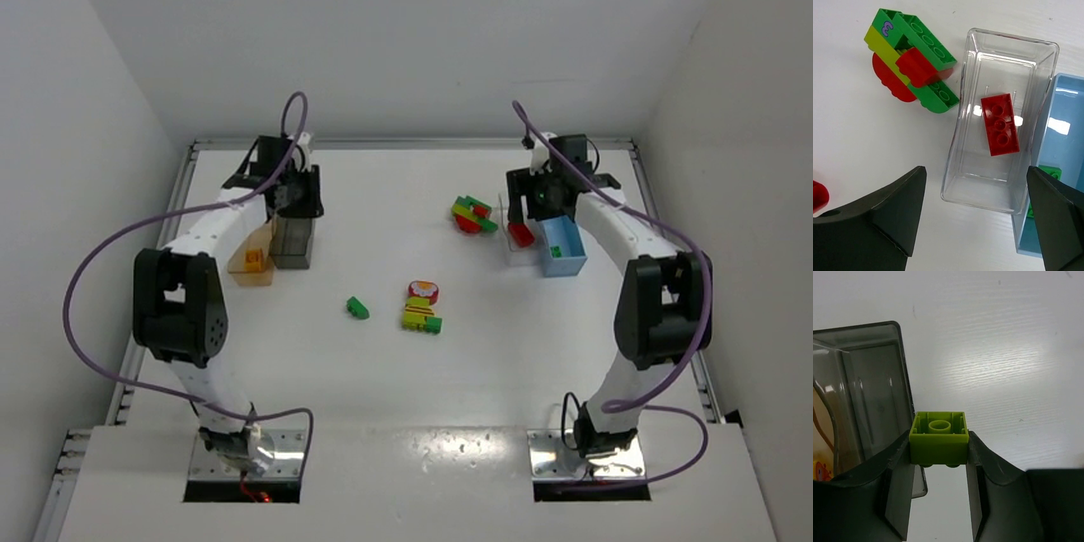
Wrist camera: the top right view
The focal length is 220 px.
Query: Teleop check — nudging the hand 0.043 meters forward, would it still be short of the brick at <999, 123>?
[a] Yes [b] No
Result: [a]
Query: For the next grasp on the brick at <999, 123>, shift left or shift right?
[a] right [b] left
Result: [a]
